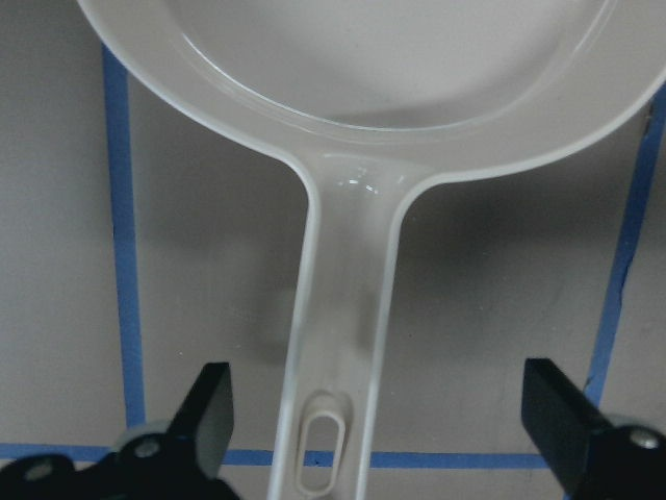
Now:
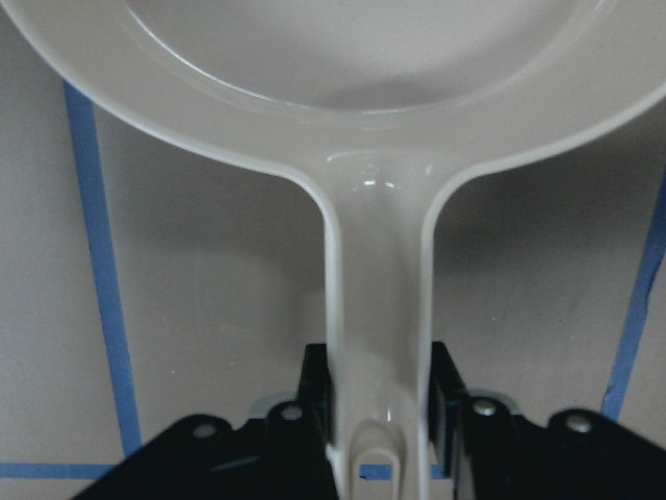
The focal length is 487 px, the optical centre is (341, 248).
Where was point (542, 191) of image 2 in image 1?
[525, 189]
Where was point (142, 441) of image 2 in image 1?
[146, 423]
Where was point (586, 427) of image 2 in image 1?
on the gripper
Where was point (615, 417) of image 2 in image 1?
[596, 406]
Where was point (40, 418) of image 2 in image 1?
[49, 398]
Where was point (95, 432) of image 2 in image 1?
[101, 414]
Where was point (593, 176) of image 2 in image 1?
[570, 177]
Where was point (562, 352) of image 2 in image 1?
[545, 343]
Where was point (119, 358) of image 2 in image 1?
[130, 339]
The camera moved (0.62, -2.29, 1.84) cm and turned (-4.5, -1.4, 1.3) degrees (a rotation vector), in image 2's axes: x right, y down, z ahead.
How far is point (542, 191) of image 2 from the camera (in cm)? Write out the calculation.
Match in image 1: (525, 189)
Lens distortion: small
Without the rotation = (525, 189) rotated by (4.5, 1.4, -1.3) degrees = (539, 145)
Disparity in y = 145 - 191 = -46 px
Pixels from centre = 145 - 248 = -103 px
Depth = (focal length × move down - pixels from centre × move ahead) / disparity = (487 × (-2.29) - (-103) × 1.84) / (-46) = (-1115.23 - (-189.52)) / (-46) = -925.71 / (-46) = 20.1 cm
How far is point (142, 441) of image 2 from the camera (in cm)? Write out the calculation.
Match in image 1: (146, 423)
Lens distortion: small
Without the rotation = (146, 423) rotated by (4.5, 1.4, -1.3) degrees = (168, 384)
Disparity in y = 384 - 441 = -57 px
Pixels from centre = 384 - 248 = 136 px
Depth = (focal length × move down - pixels from centre × move ahead) / disparity = (487 × (-2.29) - 136 × 1.84) / (-57) = (-1115.23 - 250.24) / (-57) = -1365.47 / (-57) = 24.0 cm
